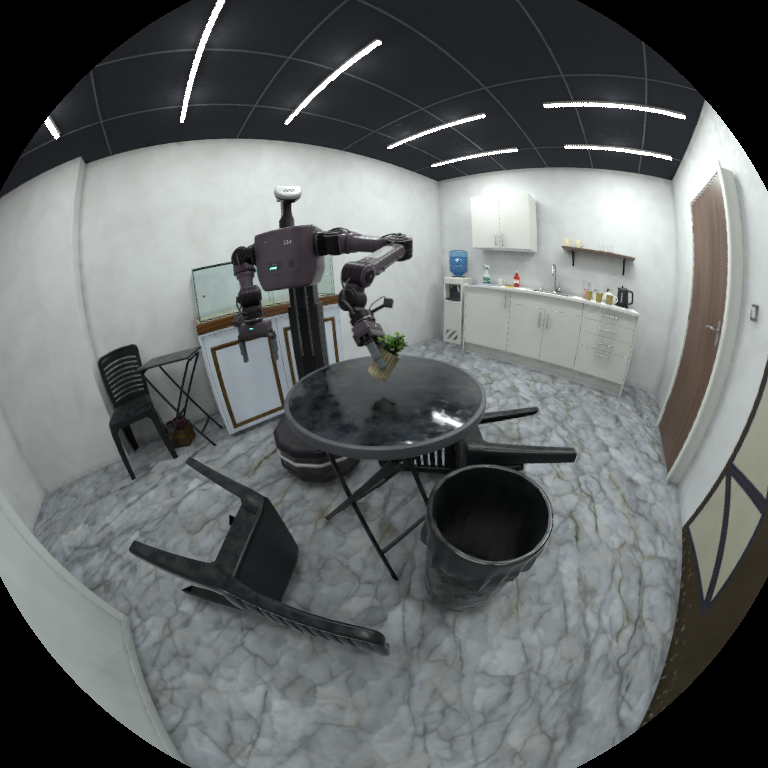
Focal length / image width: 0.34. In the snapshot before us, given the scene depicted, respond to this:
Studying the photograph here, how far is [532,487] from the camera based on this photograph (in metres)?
0.63

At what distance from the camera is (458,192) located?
3.00 meters

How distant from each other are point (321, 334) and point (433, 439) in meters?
0.97

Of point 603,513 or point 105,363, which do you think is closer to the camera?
point 603,513

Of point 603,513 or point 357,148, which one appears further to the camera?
point 357,148

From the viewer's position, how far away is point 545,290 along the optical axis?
2.70m

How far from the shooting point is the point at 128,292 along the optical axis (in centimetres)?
124.3

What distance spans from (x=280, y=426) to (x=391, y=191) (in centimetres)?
307.4

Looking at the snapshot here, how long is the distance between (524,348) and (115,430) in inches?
153.89

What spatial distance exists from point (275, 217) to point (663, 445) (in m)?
3.93

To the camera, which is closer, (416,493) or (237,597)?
(237,597)

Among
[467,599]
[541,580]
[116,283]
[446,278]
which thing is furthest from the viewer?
[446,278]

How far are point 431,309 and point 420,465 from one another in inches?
118.20

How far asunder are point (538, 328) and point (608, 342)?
0.82 meters

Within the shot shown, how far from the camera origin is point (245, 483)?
131.3 cm

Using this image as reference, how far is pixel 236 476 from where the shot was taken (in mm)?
1361

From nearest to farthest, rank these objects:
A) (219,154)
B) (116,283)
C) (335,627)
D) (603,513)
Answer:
(335,627), (603,513), (116,283), (219,154)

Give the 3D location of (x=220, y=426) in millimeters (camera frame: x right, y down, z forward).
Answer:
(-1366, 355, 1846)

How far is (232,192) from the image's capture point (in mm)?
1558

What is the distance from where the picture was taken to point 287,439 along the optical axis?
1.30 m

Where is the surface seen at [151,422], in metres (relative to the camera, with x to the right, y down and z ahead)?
(-2.076, 0.344, 1.635)

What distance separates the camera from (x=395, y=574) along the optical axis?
2.695 feet

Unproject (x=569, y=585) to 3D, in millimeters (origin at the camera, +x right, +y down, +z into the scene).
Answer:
(761, 827, 633)
